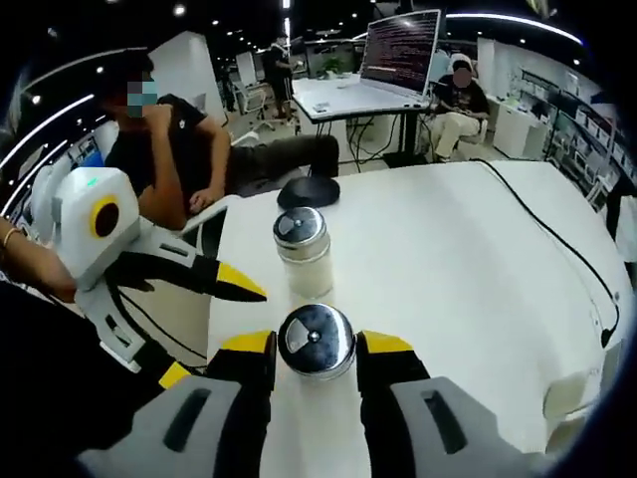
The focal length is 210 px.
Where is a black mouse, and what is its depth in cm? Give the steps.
Location: (315, 191)
Opposite edges: (279, 194), (340, 190)
Size in the image = √((340 − 279)² + (194 − 190)²) = 61 px
Actual size ≈ 9.5 cm
Distance from the camera = focal length × actual size ÷ size in the image = 210 × 9.5 ÷ 61 = 32.7 cm
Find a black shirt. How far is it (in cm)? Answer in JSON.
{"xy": [470, 99], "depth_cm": 119.3}
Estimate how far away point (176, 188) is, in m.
0.475
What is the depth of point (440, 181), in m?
0.334
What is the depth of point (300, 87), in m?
1.712
